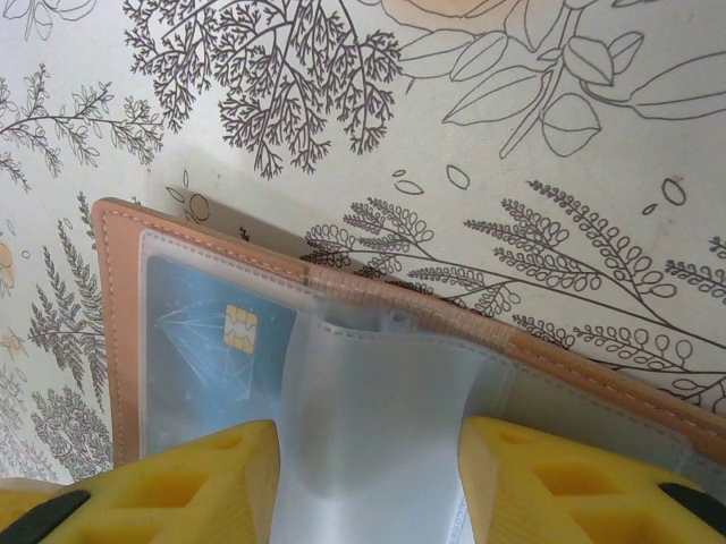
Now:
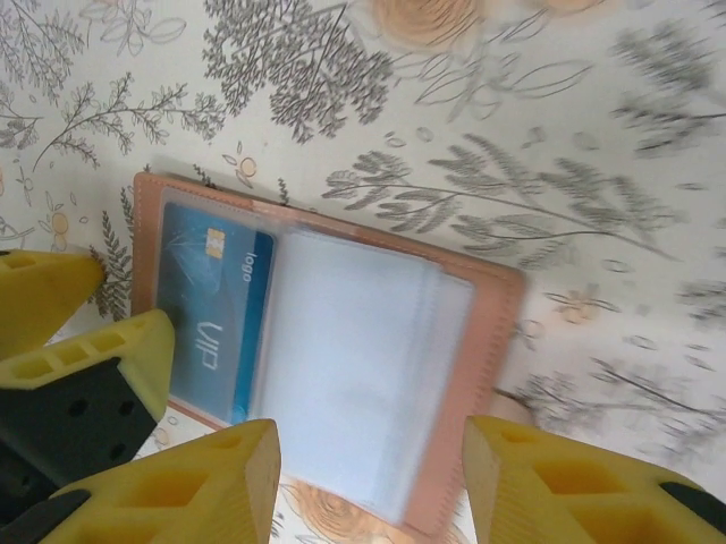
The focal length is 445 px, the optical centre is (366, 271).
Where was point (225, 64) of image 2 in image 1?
[155, 52]
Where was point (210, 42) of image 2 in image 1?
[132, 18]
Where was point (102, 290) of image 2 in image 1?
[57, 340]
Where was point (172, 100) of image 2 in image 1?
[97, 105]
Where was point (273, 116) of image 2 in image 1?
[226, 134]
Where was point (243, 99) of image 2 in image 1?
[183, 106]
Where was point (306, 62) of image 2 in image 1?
[266, 50]
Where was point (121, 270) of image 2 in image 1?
[73, 319]
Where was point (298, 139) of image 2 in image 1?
[263, 172]
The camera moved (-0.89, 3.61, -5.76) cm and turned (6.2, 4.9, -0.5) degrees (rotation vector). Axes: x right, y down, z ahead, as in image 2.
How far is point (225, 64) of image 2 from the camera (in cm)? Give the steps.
In image 1: (155, 52)
Lens distortion: small
With the camera's turn undone = (155, 52) rotated by (-6.2, -4.9, 0.5) degrees = (119, 99)
Shift in x = 119 - 225 = -106 px
Pixels from centre = 119 - 366 = -247 px
Depth = (focal length * move right - pixels from centre * move ahead) / shift = (445 * (-0.89) - (-247) * (-5.76)) / (-106) = (-396.05 - 1422.72) / (-106) = -1818.77 / (-106) = 17.2 cm
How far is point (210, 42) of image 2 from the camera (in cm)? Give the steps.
In image 1: (132, 18)
Lens distortion: small
With the camera's turn undone = (132, 18) rotated by (-6.2, -4.9, 0.5) degrees = (98, 66)
Shift in x = 98 - 210 = -112 px
Pixels from centre = 98 - 366 = -268 px
Depth = (focal length * move right - pixels from centre * move ahead) / shift = (445 * (-0.89) - (-268) * (-5.76)) / (-112) = (-396.05 - 1543.68) / (-112) = -1939.73 / (-112) = 17.3 cm
